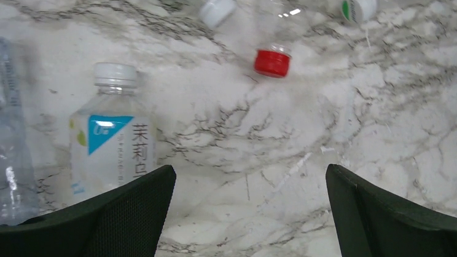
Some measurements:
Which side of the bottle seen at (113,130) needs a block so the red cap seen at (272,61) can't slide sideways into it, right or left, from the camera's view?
right

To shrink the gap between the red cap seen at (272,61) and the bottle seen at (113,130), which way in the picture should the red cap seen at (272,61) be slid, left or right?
left

